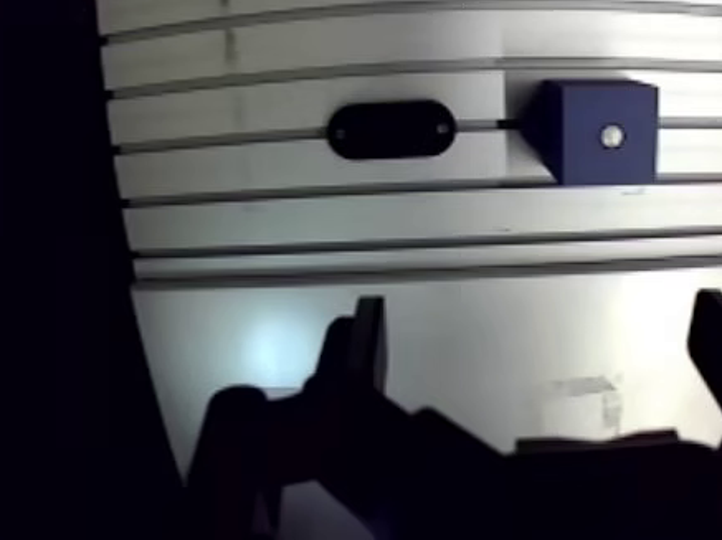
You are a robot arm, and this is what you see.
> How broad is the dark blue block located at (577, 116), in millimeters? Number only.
76
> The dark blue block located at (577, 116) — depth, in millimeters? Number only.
443
